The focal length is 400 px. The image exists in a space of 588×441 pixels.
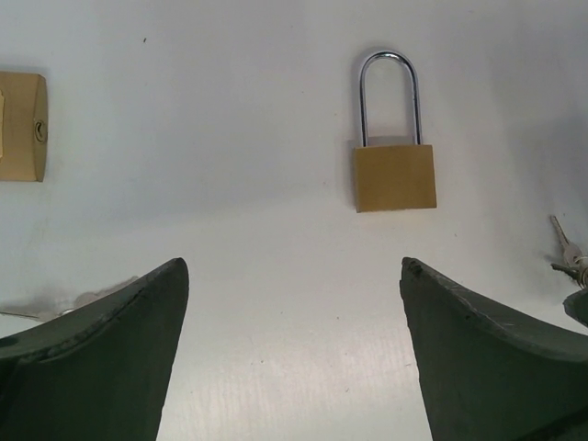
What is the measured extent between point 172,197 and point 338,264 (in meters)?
0.123

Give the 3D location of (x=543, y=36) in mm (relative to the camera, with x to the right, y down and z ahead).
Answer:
(194, -143, 302)

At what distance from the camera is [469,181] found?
0.962ft

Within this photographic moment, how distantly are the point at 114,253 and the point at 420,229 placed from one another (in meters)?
0.213

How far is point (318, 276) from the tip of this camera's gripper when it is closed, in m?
0.131

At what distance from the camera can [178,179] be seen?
26.7cm

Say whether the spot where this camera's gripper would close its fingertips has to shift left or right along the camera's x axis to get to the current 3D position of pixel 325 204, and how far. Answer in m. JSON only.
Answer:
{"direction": "right", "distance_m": 0.023}

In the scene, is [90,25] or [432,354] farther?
[90,25]

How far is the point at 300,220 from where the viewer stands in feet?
0.908

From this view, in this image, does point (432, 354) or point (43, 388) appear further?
point (432, 354)

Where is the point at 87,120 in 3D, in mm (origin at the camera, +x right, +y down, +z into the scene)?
(-136, -66, 259)

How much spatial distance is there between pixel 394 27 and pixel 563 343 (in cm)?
27.3

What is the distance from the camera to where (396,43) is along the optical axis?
11.30 inches

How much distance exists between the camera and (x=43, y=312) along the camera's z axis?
25.4cm

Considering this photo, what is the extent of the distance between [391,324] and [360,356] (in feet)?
0.106

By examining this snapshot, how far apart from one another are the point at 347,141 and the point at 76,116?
0.183 meters

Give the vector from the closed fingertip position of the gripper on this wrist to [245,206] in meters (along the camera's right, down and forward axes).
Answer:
(-0.033, -0.028, 0.123)

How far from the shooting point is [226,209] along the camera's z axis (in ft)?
0.887

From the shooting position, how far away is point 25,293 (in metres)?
0.253

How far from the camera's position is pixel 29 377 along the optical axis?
6.2cm

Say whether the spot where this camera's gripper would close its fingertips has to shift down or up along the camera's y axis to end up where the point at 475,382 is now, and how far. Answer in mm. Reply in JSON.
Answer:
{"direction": "down", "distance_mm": 18}

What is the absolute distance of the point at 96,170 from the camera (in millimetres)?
260

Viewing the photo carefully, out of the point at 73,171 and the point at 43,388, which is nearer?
the point at 43,388

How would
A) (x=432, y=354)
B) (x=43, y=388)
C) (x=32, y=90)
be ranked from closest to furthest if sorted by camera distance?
(x=43, y=388), (x=432, y=354), (x=32, y=90)

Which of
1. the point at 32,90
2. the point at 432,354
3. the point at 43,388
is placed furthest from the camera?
the point at 32,90

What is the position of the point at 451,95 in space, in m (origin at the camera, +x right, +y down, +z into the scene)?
(0.118, -0.094, 0.292)

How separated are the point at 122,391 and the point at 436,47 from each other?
0.299 m
